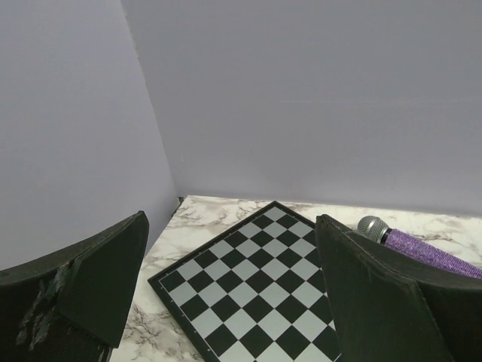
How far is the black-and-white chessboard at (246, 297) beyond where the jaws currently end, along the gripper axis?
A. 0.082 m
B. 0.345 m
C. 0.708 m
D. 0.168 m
A
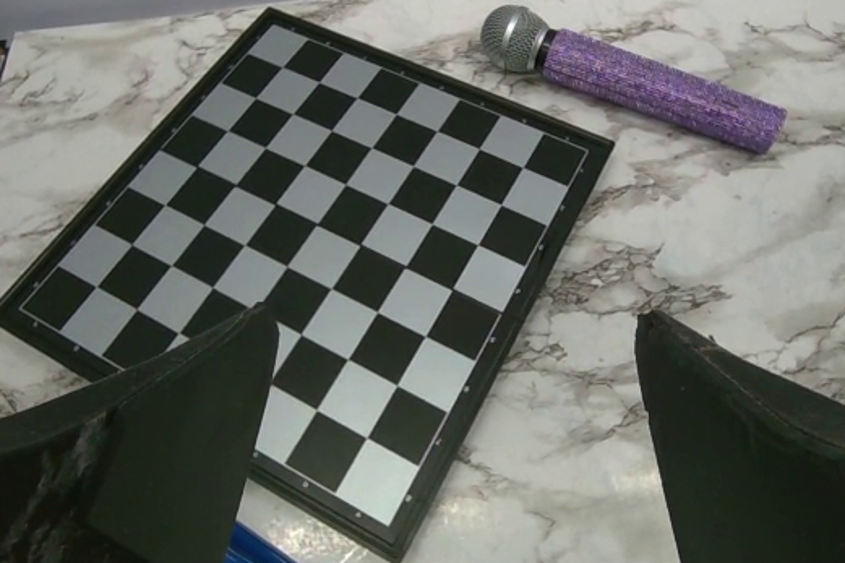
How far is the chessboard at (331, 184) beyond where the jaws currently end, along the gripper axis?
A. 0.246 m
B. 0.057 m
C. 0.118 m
A
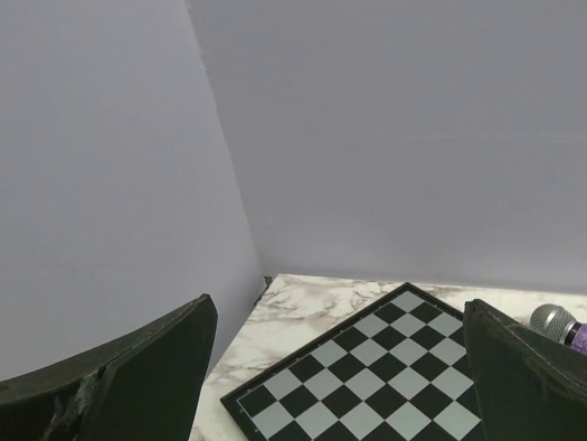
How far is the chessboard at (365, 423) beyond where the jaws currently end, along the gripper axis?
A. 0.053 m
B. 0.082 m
B
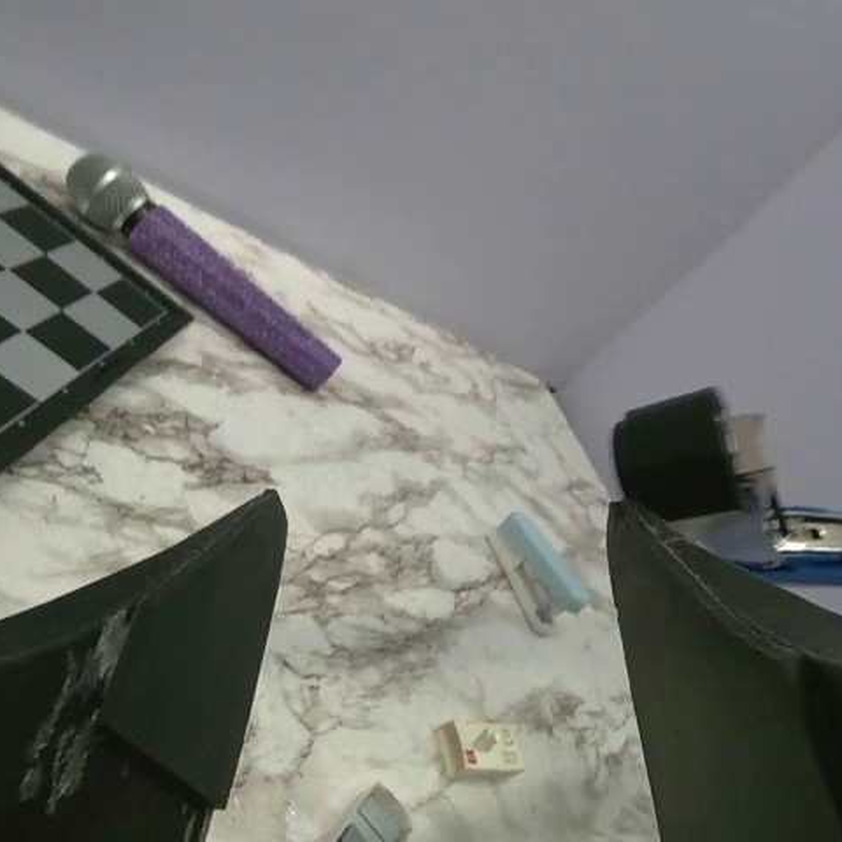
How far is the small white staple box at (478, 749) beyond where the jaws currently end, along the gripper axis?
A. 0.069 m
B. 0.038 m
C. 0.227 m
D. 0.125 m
B
